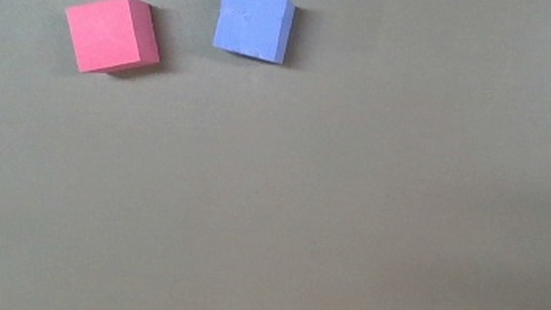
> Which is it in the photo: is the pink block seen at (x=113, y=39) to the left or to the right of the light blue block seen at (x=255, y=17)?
left
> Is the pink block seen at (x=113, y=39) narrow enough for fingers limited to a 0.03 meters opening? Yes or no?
No.
